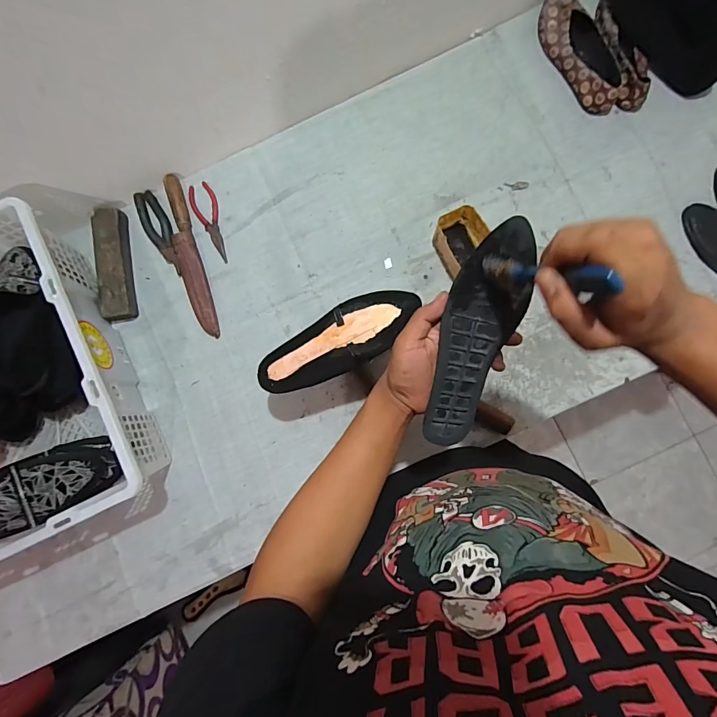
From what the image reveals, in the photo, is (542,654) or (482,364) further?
(482,364)

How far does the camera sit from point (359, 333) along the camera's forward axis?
53.1 centimetres

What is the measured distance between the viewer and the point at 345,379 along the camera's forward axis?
2.323 feet

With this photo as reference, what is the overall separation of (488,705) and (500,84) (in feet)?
2.983

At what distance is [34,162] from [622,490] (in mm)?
1856

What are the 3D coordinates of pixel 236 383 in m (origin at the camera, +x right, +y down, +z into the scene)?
(-0.219, 0.045, 0.723)

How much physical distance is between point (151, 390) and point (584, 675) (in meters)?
0.730

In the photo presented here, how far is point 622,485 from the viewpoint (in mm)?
1451

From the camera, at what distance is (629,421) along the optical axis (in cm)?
143.4

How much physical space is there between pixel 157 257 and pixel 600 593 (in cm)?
79.6

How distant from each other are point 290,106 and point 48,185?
437mm

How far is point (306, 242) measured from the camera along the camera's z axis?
740mm

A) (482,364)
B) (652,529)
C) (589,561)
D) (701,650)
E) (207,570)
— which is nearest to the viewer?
(701,650)

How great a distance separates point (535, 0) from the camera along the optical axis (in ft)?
2.514

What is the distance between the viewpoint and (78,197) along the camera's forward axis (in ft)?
2.388

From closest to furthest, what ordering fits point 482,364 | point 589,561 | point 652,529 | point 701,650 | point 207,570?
point 701,650 < point 589,561 < point 482,364 < point 207,570 < point 652,529

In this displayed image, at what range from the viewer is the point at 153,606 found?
697 millimetres

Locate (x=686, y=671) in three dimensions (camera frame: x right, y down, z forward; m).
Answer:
(0.150, 0.144, 0.185)

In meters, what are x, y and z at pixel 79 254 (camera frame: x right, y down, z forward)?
(-0.510, -0.191, 0.736)

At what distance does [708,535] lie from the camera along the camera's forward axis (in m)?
1.409

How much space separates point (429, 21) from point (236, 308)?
58.8cm

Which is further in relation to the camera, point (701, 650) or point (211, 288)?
point (211, 288)

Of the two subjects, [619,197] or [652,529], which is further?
[652,529]
